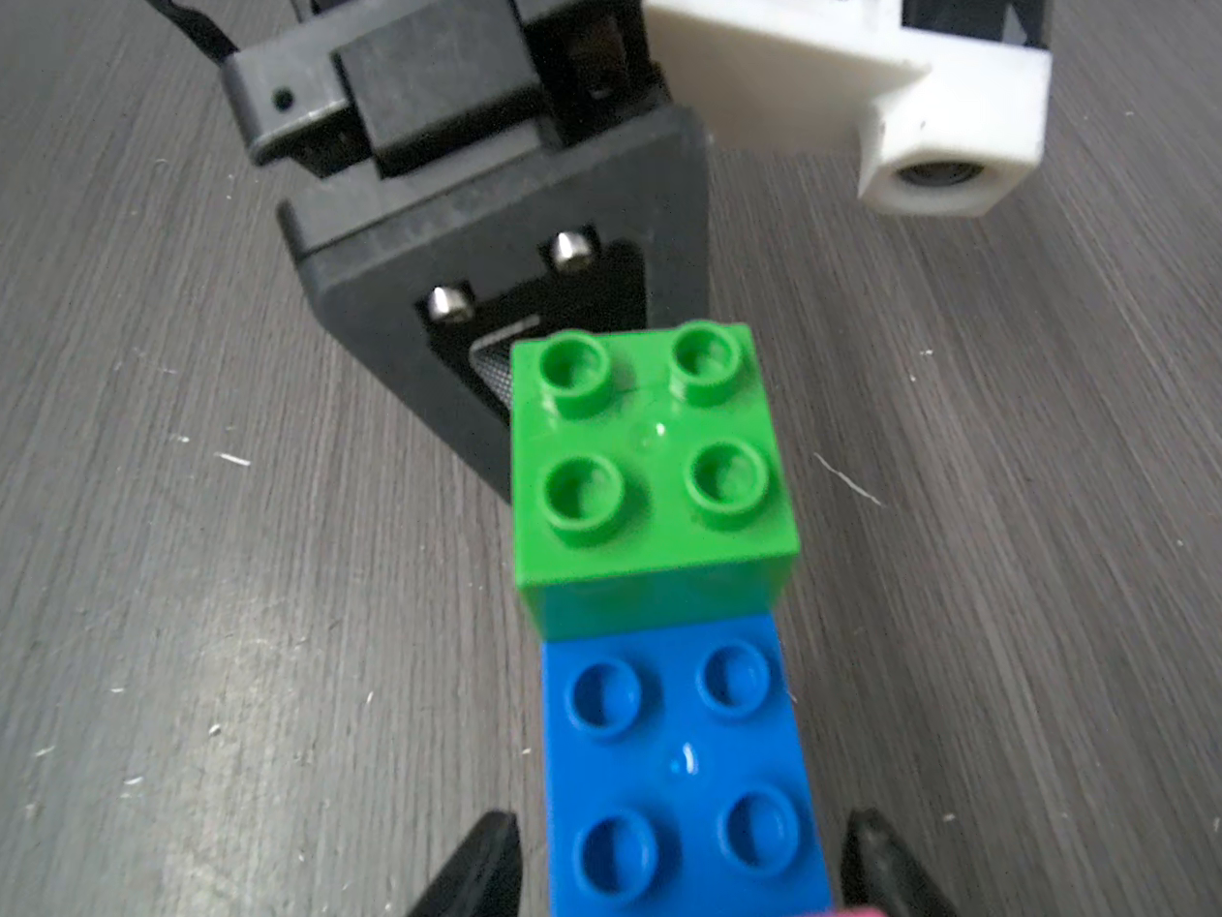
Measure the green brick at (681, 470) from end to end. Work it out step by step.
Real size ≈ 3.1 cm
Edge pixels: (513, 493), (779, 457)
Size in the image = √((779 - 513)² + (493 - 457)²) = 268 px
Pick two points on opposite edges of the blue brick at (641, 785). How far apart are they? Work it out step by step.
Real size ≈ 2.9 cm
Edge pixels: (548, 804), (801, 755)
Size in the image = √((801 - 548)² + (804 - 755)²) = 258 px
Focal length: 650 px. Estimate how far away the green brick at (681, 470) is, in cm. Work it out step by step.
Depth = focal length × real size / size in the image = 650 × 3.1 / 268 = 7.5 cm
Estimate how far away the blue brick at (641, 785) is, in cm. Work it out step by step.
Depth = focal length × real size / size in the image = 650 × 2.9 / 258 = 7.3 cm
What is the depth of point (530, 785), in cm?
14.7
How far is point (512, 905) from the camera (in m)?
0.090
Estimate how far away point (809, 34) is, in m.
0.121
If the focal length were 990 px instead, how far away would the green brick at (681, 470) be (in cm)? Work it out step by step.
Depth = focal length × real size / size in the image = 990 × 3.1 / 268 = 11.5 cm
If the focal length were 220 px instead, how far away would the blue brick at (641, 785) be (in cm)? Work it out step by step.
Depth = focal length × real size / size in the image = 220 × 2.9 / 258 = 2.5 cm
